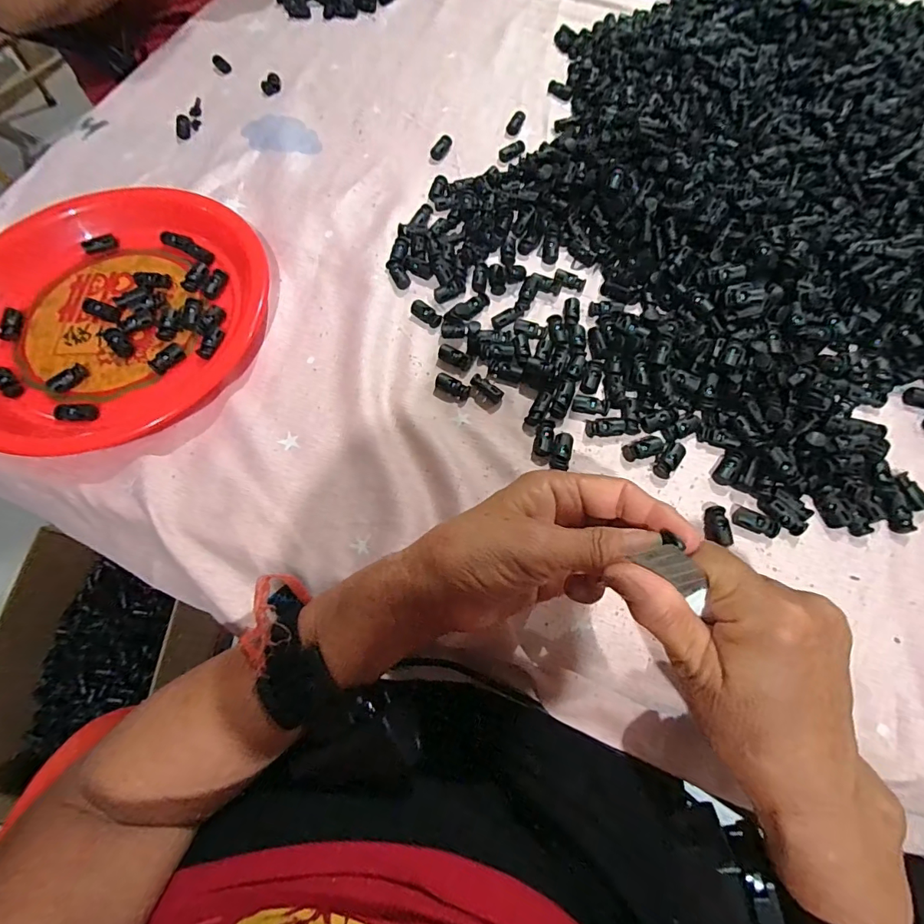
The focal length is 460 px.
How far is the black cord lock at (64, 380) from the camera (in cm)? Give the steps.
Edge pixels: (48, 390), (87, 369)
Physical span ≈ 3.6 cm
Span in pixels = √((87 - 48)² + (390 - 369)²) = 44 px
Depth = focal length · physical span / span in pixels = 460 · 3.6 / 44 = 37.6 cm
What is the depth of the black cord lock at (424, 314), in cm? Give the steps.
Edge pixels: (411, 304), (441, 324)
Physical span ≈ 3.0 cm
Span in pixels = √((441 - 411)² + (324 - 304)²) = 36 px
Depth = focal length · physical span / span in pixels = 460 · 3.0 / 36 = 38.3 cm
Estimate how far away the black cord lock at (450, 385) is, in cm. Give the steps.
Edge pixels: (435, 378), (469, 395)
Physical span ≈ 3.0 cm
Span in pixels = √((469 - 435)² + (395 - 378)²) = 38 px
Depth = focal length · physical span / span in pixels = 460 · 3.0 / 38 = 36.3 cm
